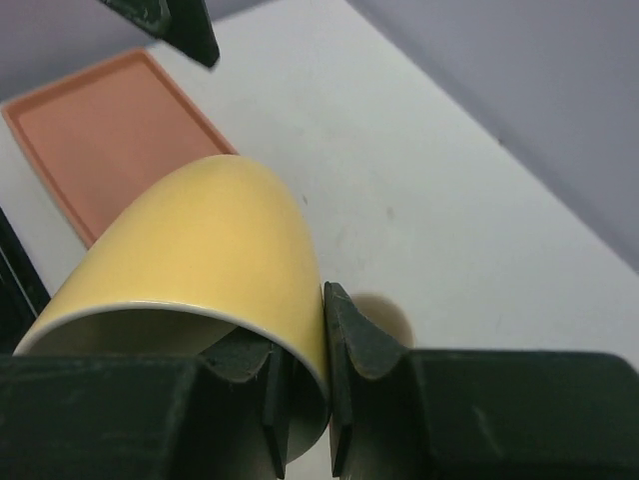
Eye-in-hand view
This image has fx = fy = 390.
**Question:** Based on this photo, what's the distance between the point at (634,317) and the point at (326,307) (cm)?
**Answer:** 65.7

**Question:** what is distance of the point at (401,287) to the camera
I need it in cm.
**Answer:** 54.2

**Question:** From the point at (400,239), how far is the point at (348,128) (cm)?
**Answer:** 20.9

